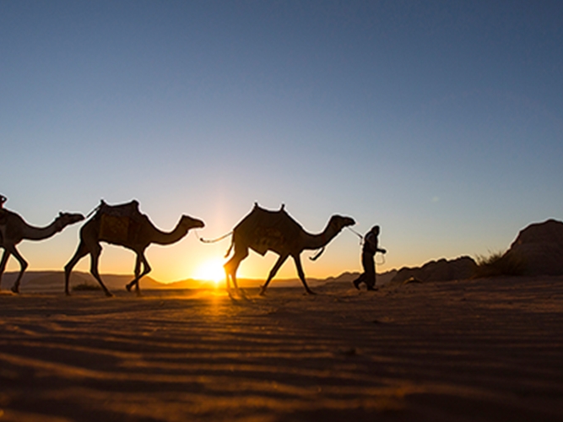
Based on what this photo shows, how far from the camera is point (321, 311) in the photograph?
547 centimetres

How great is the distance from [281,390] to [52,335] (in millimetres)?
2004

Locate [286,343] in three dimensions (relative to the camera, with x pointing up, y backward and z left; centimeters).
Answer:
(-87, -321, -4)

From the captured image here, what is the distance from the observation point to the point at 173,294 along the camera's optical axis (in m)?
13.7

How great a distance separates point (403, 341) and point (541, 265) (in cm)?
1722

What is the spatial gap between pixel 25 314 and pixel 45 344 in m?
2.83

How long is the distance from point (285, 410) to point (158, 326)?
2.31 meters

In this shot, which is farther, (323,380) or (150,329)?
(150,329)

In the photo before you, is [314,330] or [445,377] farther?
[314,330]

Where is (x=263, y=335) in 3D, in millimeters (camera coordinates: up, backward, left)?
(-900, -3518, 125)

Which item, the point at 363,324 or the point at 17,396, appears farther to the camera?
the point at 363,324

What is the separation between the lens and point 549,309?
5.32 meters

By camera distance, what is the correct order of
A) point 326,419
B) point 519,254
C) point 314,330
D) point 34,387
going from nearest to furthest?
point 326,419 < point 34,387 < point 314,330 < point 519,254

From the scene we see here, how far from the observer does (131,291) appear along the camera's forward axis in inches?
544

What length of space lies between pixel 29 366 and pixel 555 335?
10.9 feet

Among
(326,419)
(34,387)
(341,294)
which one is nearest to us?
(326,419)

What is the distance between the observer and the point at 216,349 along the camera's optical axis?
301 cm

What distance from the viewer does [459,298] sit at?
7.71 meters

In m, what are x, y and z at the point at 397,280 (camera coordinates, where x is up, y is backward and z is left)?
(-3.96, -27.25, -6.56)

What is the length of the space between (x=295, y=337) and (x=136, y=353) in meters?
1.08

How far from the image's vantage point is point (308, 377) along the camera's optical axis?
239 cm

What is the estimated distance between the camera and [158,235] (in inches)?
487

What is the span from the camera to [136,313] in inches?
215
